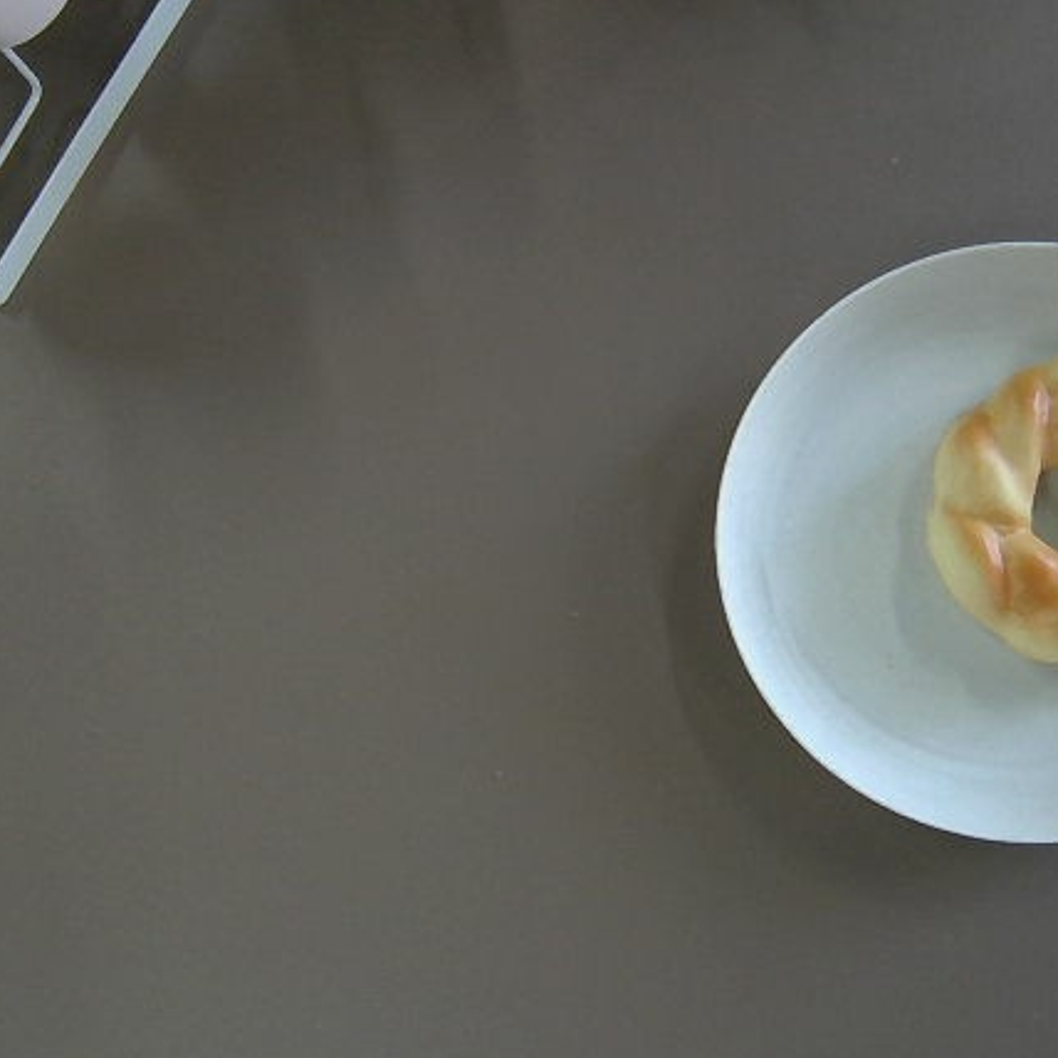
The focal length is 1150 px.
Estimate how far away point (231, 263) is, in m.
0.46
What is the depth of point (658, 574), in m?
0.42
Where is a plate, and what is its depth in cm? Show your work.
Pixel: (975, 740)
Endpoints: (1023, 243), (1023, 841)
Span in pixels = 841 - 243 = 598 px
Actual span ≈ 20.3 cm
Depth = focal length × actual span / span in pixels = 1150 × 20.3 / 598 = 39.0 cm
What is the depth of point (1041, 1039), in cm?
38.9
